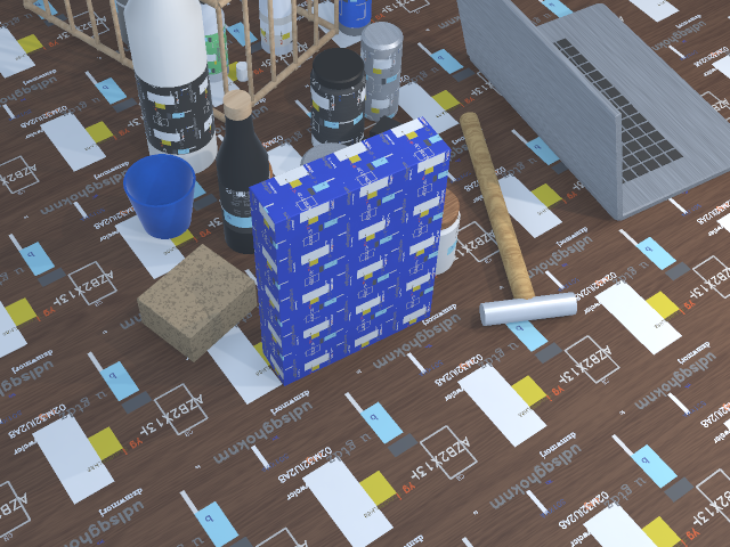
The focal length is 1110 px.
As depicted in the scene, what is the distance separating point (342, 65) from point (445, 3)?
354 mm

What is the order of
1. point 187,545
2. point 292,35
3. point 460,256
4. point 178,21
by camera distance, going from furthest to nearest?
1. point 292,35
2. point 460,256
3. point 178,21
4. point 187,545

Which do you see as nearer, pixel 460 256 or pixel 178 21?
pixel 178 21

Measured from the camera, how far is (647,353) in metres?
1.285

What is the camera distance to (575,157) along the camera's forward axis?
4.621 ft

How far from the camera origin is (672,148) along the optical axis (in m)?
1.468

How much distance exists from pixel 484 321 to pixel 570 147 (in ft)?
0.887

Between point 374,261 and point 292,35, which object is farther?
point 292,35

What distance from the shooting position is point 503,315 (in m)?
1.286

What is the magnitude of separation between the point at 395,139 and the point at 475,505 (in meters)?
0.392

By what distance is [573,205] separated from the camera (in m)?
1.419

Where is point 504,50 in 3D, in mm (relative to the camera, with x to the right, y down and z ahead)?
(179, -285, 1422)

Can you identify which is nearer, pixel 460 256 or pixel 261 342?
pixel 261 342

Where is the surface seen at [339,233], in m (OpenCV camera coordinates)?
(-0.025, -0.039, 1.084)

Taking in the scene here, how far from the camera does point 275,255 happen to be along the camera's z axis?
3.475ft

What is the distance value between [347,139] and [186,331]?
13.97 inches

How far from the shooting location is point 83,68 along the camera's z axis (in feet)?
5.078

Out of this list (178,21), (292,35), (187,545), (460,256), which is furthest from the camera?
(292,35)

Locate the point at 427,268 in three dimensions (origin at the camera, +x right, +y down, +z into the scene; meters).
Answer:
(0.068, -0.006, 1.223)

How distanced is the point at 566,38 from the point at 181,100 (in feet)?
1.930

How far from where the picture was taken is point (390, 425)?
1219 millimetres

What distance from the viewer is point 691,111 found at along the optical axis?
1512mm

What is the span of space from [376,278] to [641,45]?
652 mm
